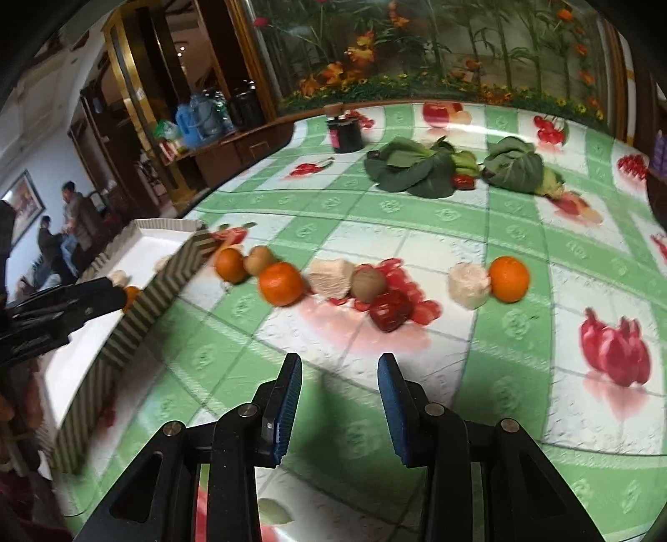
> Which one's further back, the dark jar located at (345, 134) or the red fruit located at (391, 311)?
dark jar
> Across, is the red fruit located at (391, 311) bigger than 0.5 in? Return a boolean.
true
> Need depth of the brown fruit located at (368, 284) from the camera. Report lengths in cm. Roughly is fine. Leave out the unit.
16
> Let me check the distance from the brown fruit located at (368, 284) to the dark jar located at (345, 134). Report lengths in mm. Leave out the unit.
338
